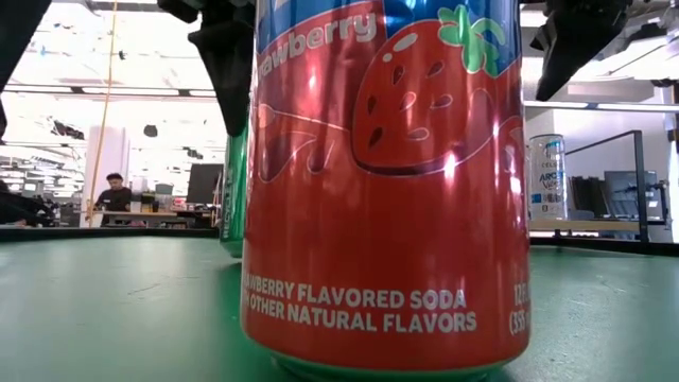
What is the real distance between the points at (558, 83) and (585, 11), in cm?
6.2
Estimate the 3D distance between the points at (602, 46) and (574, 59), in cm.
2.2
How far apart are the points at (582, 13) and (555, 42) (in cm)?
3.0
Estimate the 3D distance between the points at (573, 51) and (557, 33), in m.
0.022
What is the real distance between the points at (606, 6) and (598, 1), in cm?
0.8
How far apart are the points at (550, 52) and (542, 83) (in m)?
0.038
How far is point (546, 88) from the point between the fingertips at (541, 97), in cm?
1.1
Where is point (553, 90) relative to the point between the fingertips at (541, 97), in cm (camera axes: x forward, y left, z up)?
-1.0, -0.5, 0.3
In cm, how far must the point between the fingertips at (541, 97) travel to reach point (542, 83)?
1.5
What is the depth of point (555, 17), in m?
0.316
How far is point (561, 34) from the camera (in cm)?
31.9
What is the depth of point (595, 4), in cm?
29.6
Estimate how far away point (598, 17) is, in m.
0.297
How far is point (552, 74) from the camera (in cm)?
33.3
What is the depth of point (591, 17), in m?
0.298
